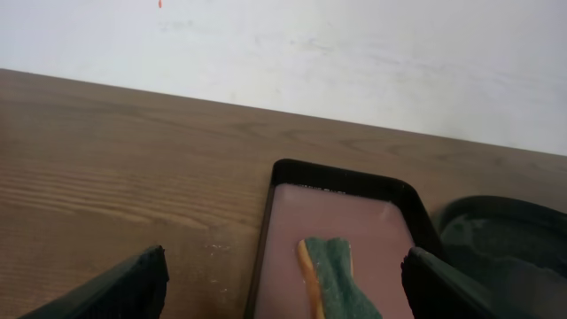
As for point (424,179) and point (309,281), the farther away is point (424,179).
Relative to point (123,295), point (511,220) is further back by 34.0 cm.
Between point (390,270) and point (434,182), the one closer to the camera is point (390,270).
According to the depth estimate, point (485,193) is 47.4 cm from the camera.
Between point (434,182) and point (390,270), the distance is 23.8 cm.
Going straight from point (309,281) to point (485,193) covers 38.1 cm.
